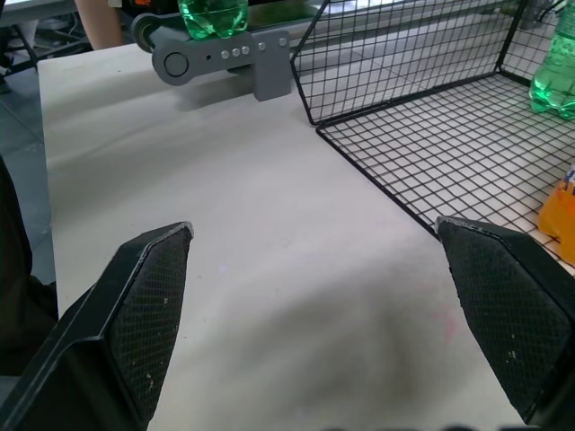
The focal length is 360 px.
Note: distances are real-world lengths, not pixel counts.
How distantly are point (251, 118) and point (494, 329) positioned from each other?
1.029 ft

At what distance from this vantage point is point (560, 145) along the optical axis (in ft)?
1.005

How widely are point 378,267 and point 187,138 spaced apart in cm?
21.4

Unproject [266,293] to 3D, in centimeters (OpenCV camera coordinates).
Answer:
(-0.9, 4.5, 20.5)

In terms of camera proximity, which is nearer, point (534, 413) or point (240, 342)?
point (534, 413)

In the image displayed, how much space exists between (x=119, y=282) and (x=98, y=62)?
20.90 inches

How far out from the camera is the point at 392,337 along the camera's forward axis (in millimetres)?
183

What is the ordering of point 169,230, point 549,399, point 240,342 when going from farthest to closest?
point 240,342, point 169,230, point 549,399

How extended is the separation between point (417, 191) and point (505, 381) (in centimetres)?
20.9

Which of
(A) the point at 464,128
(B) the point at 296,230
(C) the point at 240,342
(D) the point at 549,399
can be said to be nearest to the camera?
(D) the point at 549,399

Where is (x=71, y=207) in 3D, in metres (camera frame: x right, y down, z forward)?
(-0.161, -0.006, 0.268)

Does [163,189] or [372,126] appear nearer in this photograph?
[163,189]

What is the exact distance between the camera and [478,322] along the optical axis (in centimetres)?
8.3

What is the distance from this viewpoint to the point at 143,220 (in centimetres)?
25.3

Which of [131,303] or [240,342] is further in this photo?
[240,342]

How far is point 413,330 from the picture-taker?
0.606 ft

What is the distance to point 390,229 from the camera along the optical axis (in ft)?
0.789

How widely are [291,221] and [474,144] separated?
19.1 centimetres

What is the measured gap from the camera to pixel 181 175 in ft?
0.947

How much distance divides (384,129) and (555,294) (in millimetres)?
293

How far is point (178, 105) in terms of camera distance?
381mm

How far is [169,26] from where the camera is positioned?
0.345 metres

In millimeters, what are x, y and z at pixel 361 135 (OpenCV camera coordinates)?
(73, -74, 329)
